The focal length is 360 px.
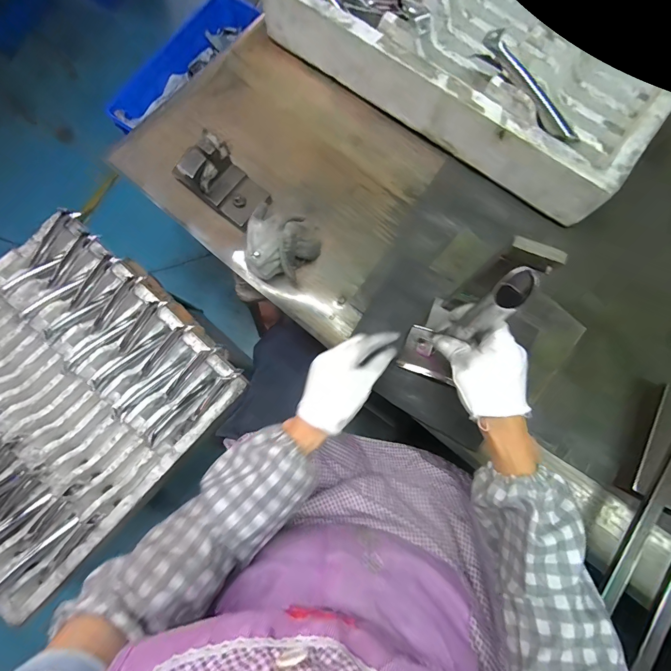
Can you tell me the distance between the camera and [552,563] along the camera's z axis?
0.301 meters

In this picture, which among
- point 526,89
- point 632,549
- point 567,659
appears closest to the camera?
point 567,659

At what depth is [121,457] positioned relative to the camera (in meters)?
0.691

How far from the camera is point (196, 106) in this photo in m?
0.546

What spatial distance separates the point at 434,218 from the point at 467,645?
1.635 ft

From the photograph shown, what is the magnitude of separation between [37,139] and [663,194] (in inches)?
79.08

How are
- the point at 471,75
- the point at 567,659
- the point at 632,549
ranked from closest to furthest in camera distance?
the point at 567,659
the point at 632,549
the point at 471,75

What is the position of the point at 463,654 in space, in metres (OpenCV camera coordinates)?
(0.128, 0.319, 0.362)

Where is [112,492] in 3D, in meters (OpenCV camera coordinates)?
(-0.415, 0.291, 0.673)

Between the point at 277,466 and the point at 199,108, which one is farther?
the point at 199,108

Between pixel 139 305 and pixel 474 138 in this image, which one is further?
pixel 139 305

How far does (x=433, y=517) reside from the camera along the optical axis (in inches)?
19.82

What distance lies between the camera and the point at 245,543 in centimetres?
35.2

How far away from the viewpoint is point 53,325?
71.2 cm

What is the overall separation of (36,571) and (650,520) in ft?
3.066

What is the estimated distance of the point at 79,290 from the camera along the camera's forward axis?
29.35 inches

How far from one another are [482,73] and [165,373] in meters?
0.727

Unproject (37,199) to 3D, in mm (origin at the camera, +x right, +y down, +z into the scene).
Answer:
(-1274, -580, 1547)

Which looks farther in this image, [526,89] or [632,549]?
[526,89]

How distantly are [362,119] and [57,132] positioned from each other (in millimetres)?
1568

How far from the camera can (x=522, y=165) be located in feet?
1.509

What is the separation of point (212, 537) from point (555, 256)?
38.3 cm

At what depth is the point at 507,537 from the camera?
1.109 feet
